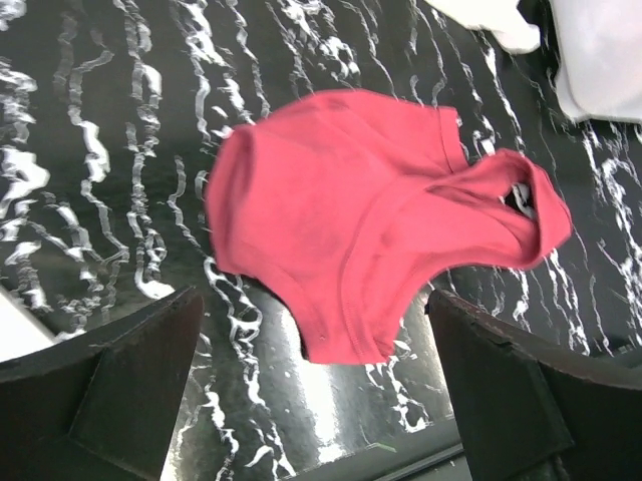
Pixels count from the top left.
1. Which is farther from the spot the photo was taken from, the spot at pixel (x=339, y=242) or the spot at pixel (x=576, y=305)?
The spot at pixel (x=576, y=305)
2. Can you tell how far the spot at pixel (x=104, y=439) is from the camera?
8.4 cm
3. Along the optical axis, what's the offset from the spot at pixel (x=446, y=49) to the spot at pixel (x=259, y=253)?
-13.3 cm
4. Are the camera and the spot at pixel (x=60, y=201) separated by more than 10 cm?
Yes
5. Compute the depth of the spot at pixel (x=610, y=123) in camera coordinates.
48.6 cm
